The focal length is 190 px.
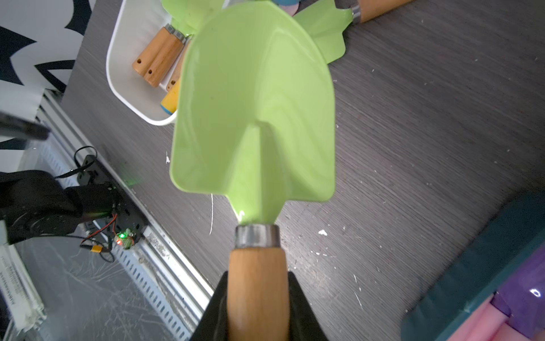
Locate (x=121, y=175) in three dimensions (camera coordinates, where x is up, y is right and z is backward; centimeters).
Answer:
(-0.7, -28.3, -38.2)

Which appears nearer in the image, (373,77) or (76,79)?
(373,77)

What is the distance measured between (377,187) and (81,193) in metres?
0.46

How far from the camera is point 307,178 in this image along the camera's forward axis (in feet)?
0.30

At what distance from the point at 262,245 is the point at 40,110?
0.70 meters

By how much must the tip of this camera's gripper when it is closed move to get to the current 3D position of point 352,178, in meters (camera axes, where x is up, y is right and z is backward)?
(0.043, 0.111, -0.144)

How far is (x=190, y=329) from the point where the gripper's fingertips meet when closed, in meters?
0.35

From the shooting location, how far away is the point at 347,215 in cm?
24.3

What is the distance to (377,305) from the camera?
23.5cm

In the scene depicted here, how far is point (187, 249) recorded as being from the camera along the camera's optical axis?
0.33m

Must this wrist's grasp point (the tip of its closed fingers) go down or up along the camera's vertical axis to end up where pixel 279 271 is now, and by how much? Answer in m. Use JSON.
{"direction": "up", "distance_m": 0.017}

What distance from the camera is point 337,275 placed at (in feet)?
0.82

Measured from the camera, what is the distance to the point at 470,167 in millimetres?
200

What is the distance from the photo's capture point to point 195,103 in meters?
0.08

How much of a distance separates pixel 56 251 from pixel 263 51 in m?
0.68

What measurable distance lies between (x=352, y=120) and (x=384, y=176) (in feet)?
0.24

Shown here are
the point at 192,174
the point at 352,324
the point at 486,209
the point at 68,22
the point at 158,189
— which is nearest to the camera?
the point at 192,174

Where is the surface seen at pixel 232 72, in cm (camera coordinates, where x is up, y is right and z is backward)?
(4.2, -1.4, -8.8)

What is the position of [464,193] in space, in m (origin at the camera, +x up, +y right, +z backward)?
(-0.021, 0.214, -0.202)

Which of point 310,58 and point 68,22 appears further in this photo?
point 68,22

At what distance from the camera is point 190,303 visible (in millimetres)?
336

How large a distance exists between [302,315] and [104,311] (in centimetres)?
55.6

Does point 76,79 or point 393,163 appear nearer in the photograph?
point 393,163

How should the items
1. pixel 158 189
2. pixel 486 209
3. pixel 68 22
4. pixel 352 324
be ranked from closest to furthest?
pixel 486 209 → pixel 352 324 → pixel 158 189 → pixel 68 22

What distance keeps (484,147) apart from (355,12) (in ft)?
0.63

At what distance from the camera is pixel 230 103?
87mm

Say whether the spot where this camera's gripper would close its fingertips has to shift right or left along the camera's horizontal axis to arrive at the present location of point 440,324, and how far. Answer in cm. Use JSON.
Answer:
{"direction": "right", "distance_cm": 15.9}
